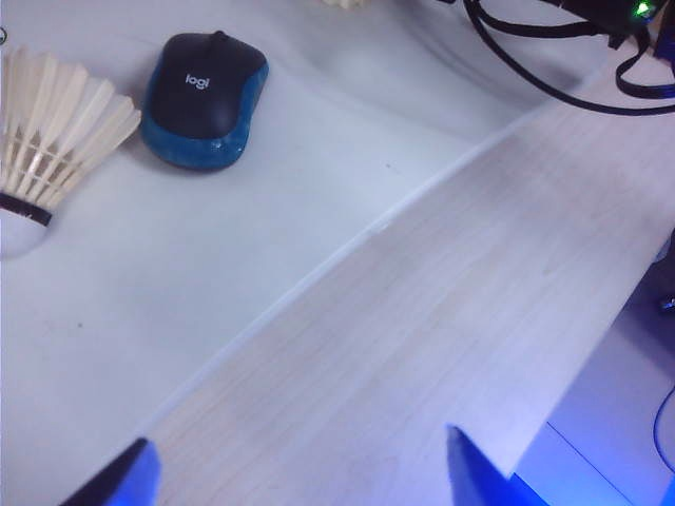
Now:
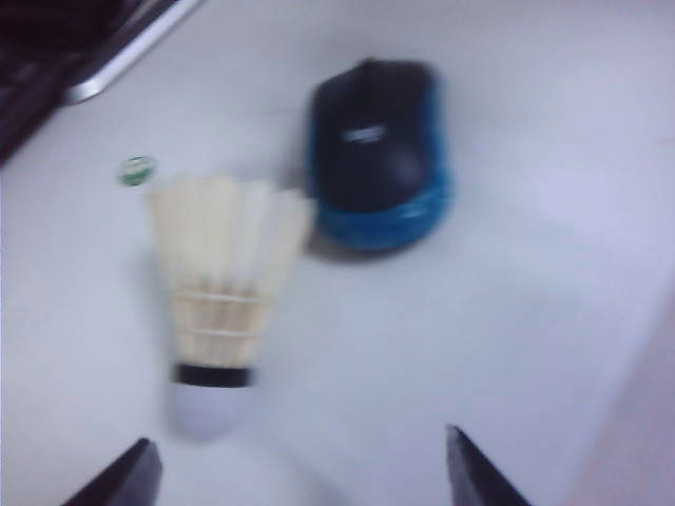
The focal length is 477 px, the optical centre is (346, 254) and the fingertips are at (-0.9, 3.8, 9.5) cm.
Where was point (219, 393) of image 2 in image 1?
[26, 223]
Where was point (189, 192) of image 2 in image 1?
[47, 67]
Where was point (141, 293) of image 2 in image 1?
out of view
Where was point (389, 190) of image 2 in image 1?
[202, 127]
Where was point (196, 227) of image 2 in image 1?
[43, 95]
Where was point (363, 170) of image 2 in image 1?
[188, 105]
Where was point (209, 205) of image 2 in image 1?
[59, 82]
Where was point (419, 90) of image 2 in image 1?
[249, 68]
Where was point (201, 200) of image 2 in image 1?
[54, 77]
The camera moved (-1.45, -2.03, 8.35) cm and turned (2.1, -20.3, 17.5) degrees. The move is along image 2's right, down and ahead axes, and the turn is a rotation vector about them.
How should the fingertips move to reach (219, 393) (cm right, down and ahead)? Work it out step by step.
Match in image 1: (26, 223)
Lens distortion: small
With the camera's turn undone = (26, 223) rotated by (-2.1, 20.3, -17.5) degrees = (236, 304)
Shift in y = 304 - 393 = -89 px
Pixels from centre = 304 - 254 = 50 px
Depth = (focal length * move down - pixels from centre * move ahead) / shift = (477 * (-2.03) - 50 * 8.35) / (-89) = (-968.31 - 417.5) / (-89) = -1385.81 / (-89) = 15.6 cm
Right of the camera = (x - centre x) * depth / focal length = (219 - 346) * 15.6 / 477 = -4.2 cm
Down from the camera = (y - centre y) * depth / focal length = (393 - 254) * 15.6 / 477 = 4.5 cm
Offset = (right, down, depth) - fingertips = (-4.2, 4.5, 15.6) - (-0.9, 3.8, 9.5) = (-3.3, 0.7, 6.1) cm
If I closed now, would that point be between the fingertips? no
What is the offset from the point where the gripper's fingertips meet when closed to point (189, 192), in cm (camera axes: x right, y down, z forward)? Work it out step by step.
Match in image 1: (47, 67)
Lens distortion: small
With the camera's turn undone = (47, 67) rotated by (-2.1, 20.3, -17.5) degrees = (215, 172)
Shift in x = 215 - 189 = 26 px
Pixels from centre = 215 - 346 = -131 px
Depth = (focal length * move right - pixels from centre * move ahead) / shift = (477 * (-1.45) - (-131) * 8.35) / 26 = (-691.65 - (-1093.85)) / 26 = 402.2 / 26 = 15.5 cm
Right of the camera = (x - centre x) * depth / focal length = (189 - 346) * 15.5 / 477 = -5.1 cm
Down from the camera = (y - centre y) * depth / focal length = (192 - 254) * 15.5 / 477 = -2.0 cm
Offset = (right, down, depth) - fingertips = (-5.1, -2.0, 15.5) - (-0.9, 3.8, 9.5) = (-4.2, -5.8, 6.0) cm
If I closed now, would that point be between the fingertips? no
